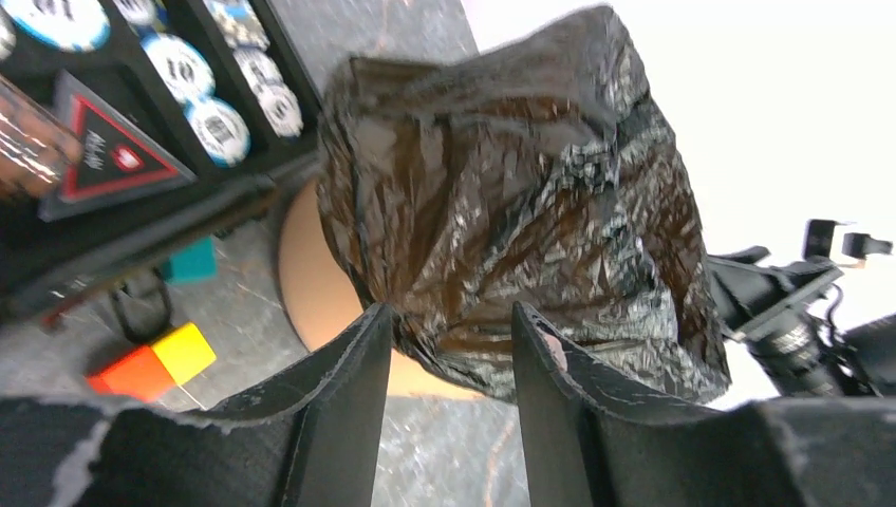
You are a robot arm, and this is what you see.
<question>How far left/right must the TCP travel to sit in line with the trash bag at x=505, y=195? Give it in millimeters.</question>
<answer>Right by 23 millimeters</answer>
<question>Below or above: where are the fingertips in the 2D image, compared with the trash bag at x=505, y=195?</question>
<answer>Below</answer>
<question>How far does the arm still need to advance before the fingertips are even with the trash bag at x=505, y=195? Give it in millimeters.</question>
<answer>55 millimeters</answer>
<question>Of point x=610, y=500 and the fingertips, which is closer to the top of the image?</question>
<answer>The fingertips</answer>
